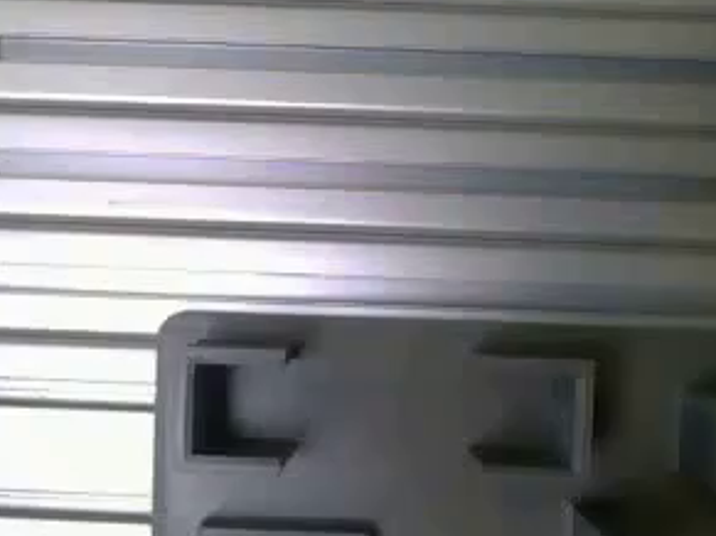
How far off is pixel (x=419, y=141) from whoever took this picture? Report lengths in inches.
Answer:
13.3 in
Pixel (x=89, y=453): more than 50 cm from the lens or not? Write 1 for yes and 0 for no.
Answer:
0
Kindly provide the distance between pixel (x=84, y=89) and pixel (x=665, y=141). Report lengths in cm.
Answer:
20.0 cm
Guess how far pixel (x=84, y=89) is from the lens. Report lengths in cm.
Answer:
33.9 cm
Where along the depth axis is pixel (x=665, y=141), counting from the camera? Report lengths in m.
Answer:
0.337 m
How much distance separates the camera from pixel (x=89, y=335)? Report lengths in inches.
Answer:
13.3 in
